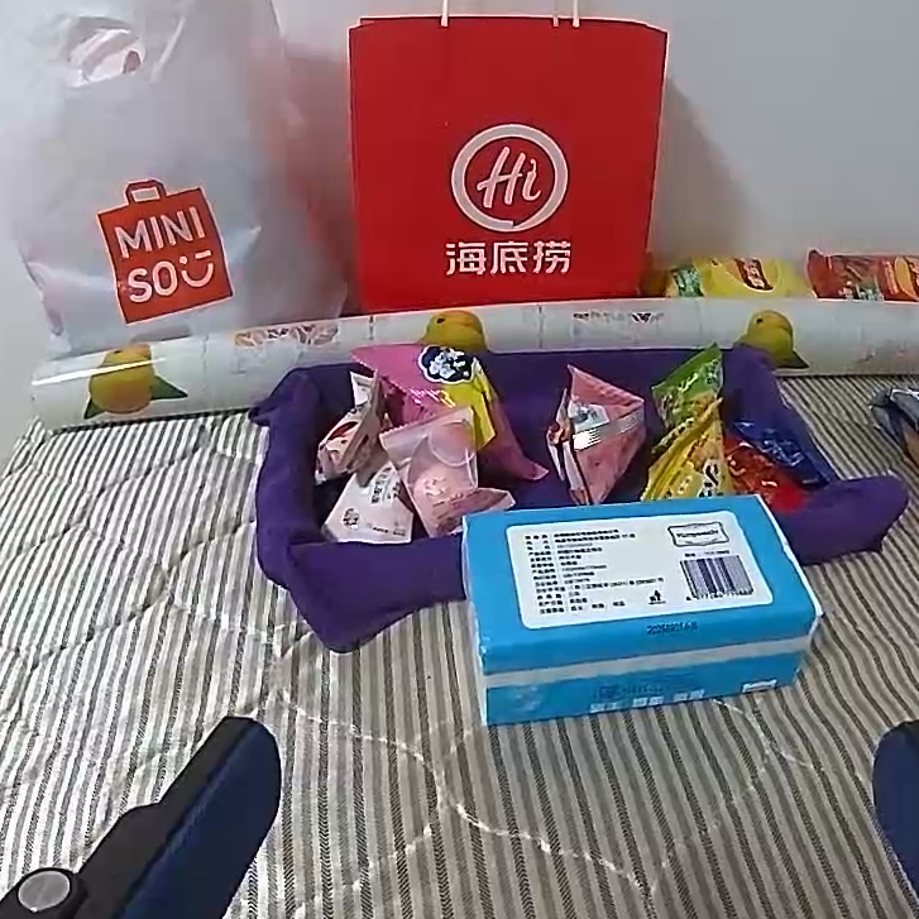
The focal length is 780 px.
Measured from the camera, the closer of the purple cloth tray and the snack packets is the purple cloth tray.
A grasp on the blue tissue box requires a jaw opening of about 99 millimeters.
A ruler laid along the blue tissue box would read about 156 millimeters.
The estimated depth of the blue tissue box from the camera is 341 millimeters.
